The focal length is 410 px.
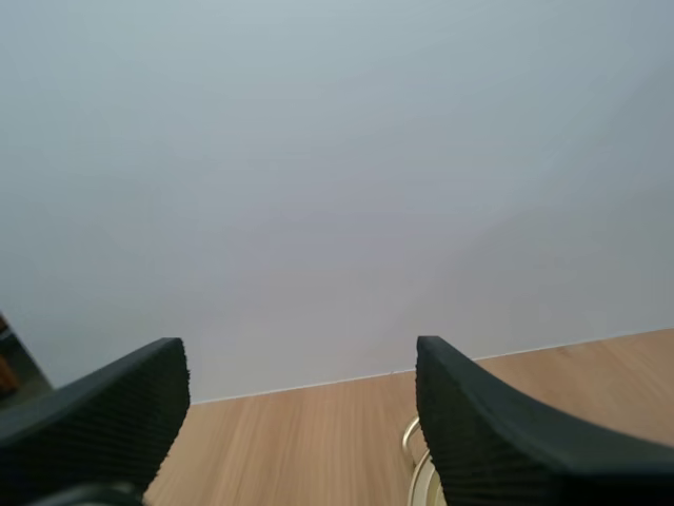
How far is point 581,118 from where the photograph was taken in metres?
0.401

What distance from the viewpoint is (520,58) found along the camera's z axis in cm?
38.0

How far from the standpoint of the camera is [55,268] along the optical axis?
0.475 m

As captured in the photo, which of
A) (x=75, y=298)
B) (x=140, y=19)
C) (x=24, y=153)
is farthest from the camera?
(x=75, y=298)

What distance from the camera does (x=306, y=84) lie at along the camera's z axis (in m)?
0.391

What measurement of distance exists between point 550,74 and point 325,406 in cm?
43.5

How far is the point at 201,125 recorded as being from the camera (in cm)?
40.7

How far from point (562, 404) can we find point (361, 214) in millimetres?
292

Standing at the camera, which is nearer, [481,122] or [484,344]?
[481,122]

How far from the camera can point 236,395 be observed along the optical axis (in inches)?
21.73

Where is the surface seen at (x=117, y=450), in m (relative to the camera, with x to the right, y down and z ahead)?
(-0.048, 0.042, 0.085)

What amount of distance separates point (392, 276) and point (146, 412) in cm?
39.2

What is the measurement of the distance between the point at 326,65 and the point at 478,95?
0.148 m

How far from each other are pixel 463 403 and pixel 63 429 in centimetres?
7.3

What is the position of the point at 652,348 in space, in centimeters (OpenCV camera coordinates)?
(35.8, 11.2, 47.1)

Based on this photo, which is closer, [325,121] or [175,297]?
[325,121]

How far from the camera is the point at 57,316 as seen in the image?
0.502 meters

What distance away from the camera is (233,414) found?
52.4cm

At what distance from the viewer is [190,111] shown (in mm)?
402

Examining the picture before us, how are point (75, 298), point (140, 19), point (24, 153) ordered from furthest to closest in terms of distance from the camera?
point (75, 298), point (24, 153), point (140, 19)

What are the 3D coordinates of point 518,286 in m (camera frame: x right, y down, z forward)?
(0.203, 0.040, 0.477)

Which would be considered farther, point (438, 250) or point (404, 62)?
point (438, 250)

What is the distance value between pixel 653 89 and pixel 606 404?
315mm
